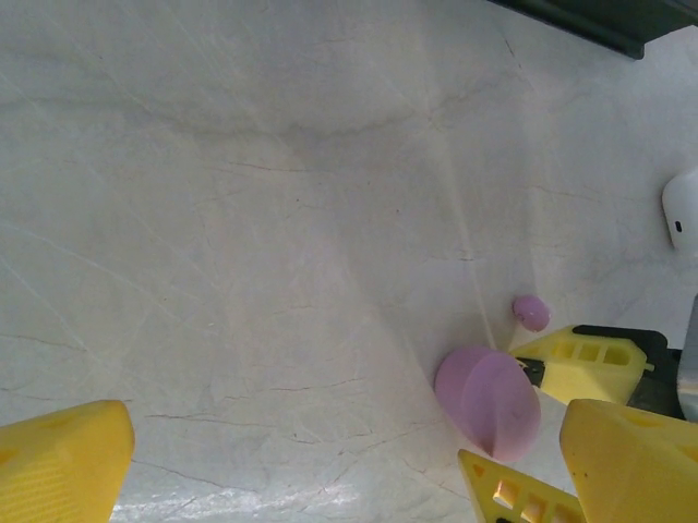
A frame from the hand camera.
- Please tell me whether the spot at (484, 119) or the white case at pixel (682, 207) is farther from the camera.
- the white case at pixel (682, 207)
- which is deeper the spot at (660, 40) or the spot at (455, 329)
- the spot at (660, 40)
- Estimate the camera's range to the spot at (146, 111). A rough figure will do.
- about 6 inches
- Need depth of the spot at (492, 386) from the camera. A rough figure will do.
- about 8 inches
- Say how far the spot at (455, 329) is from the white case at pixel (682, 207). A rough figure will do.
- about 8 inches
